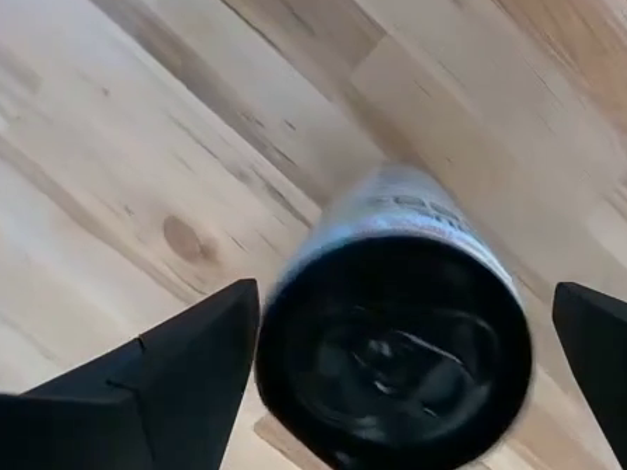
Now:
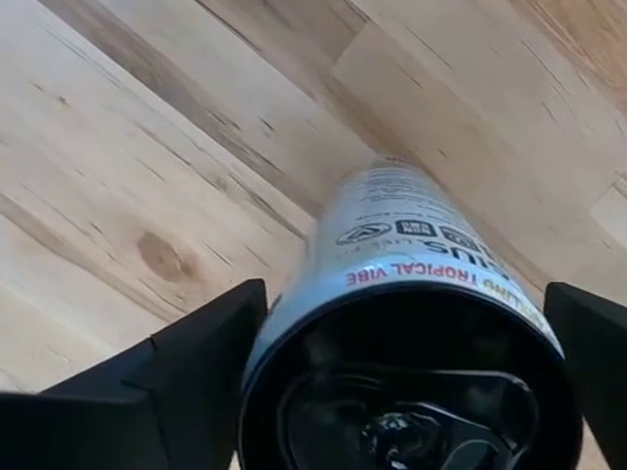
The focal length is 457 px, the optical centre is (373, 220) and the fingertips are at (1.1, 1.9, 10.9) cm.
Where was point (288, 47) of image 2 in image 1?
[311, 53]
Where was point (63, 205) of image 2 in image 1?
[99, 188]
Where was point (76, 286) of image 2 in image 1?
[105, 264]
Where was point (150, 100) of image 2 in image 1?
[184, 96]
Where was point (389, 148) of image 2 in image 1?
[399, 152]
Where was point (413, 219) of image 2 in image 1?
[408, 196]
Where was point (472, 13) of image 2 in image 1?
[480, 32]
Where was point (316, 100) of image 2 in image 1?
[334, 104]
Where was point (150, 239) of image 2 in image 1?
[175, 223]
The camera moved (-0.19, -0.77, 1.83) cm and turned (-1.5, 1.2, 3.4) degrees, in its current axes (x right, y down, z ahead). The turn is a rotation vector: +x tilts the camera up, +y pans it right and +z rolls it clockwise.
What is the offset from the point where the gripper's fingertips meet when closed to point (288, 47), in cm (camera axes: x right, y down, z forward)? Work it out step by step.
Match in image 1: (311, 53)
Lens distortion: small
Without the rotation = (311, 53) rotated by (1.5, -1.2, -3.4) degrees = (290, 43)
Disparity in y = 43 − 47 = -4 px, too small to triangulate
Estimated depth ≈ 20.4 cm
Right of the camera = (x − centre x) × depth ÷ focal length = (288 − 373) × 20.4 ÷ 457 = -3.8 cm
Down from the camera = (y − centre y) × depth ÷ focal length = (47 − 220) × 20.4 ÷ 457 = -7.7 cm
From the fingertips = (right, down, depth) − fingertips = (-3.8, -7.7, 20.4) − (1.1, 1.9, 10.9) = (-4.9, -9.6, 9.5) cm
Would the fingertips close on that exact spot? no
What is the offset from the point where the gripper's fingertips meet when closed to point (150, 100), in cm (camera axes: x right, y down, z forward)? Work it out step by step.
Match in image 1: (184, 96)
Lens distortion: small
Without the rotation = (184, 96) rotated by (1.5, -1.2, -3.4) degrees = (164, 94)
Disparity in x = 164 − 150 = 14 px
Pixels from centre = 164 − 373 = -209 px
Depth = (focal length × move right − pixels from centre × move ahead) ÷ disparity = (457 × (-0.19) − (-209) × 1.83) ÷ 14 = (-86.83 − (-382.47)) ÷ 14 = 295.64 ÷ 14 = 21.1 cm
Right of the camera = (x − centre x) × depth ÷ focal length = (150 − 373) × 21.1 ÷ 457 = -10.3 cm
Down from the camera = (y − centre y) × depth ÷ focal length = (100 − 220) × 21.1 ÷ 457 = -5.5 cm
From the fingertips = (right, down, depth) − fingertips = (-10.3, -5.5, 21.1) − (1.1, 1.9, 10.9) = (-11.4, -7.4, 10.2) cm
Would the fingertips close on that exact spot? no
